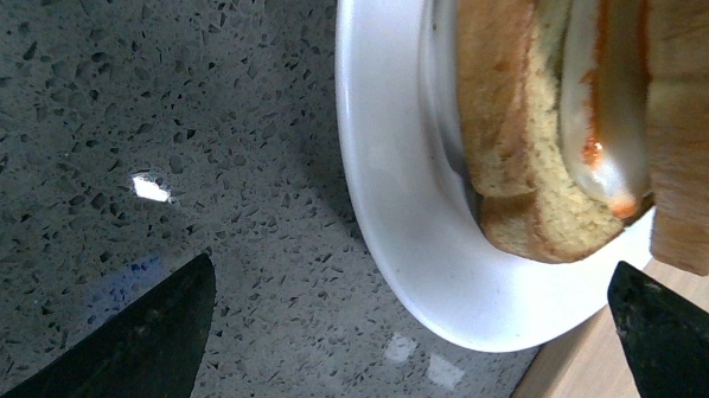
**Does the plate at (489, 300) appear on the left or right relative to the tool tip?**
Right for the plate at (489, 300).

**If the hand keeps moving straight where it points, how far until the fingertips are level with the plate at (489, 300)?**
It's 0.026 metres.

